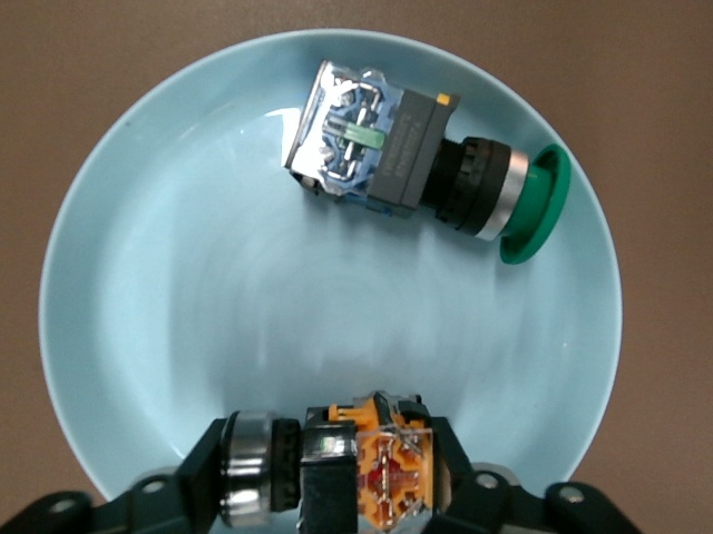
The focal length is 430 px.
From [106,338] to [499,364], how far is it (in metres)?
0.139

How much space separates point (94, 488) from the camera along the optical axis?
0.158 m

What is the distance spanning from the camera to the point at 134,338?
150 mm

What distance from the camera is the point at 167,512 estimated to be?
98 millimetres

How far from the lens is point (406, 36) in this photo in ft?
0.485

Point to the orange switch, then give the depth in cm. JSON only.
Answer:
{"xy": [373, 473], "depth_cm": 13.0}

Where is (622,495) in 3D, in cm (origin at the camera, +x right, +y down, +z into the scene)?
(10.0, 8.6, 16.3)

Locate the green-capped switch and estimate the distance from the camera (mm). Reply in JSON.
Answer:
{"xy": [423, 161], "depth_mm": 121}

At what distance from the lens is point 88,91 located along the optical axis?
0.480 feet

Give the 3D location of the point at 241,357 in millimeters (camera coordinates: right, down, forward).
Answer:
(-42, 30, 153)

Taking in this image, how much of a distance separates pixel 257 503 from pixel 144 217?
0.099 metres

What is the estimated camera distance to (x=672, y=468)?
0.163 metres

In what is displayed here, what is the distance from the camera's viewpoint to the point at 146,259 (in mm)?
148

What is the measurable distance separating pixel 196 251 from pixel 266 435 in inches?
2.60

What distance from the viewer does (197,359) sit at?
15.2cm

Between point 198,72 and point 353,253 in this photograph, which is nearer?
point 198,72

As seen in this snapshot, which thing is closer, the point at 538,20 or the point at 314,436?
the point at 314,436

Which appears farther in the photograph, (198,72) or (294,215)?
(294,215)
